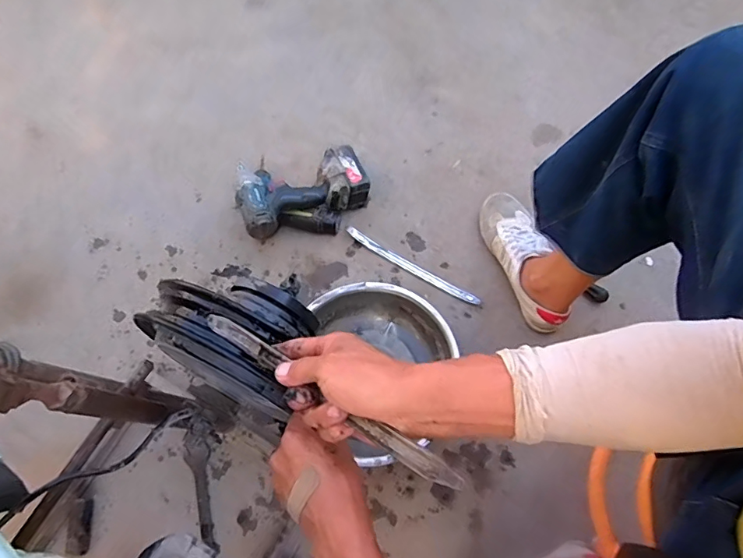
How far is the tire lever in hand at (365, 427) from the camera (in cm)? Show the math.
Opposite edges: (206, 319), (462, 488)
Real size ≈ 26.5 cm
Size in pixels = √((462 − 206)² + (488 − 319)²) = 307 px
Focal length ≈ 470 px
Depth = focal length × real size ÷ size in pixels = 470 × 26.5 ÷ 307 = 40.6 cm
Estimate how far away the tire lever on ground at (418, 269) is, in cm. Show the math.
Opposite edges: (346, 230), (480, 306)
Real size ≈ 29.6 cm
Size in pixels = √((480 − 346)² + (306 − 230)²) = 154 px
Depth = focal length × real size ÷ size in pixels = 470 × 29.6 ÷ 154 = 90.3 cm
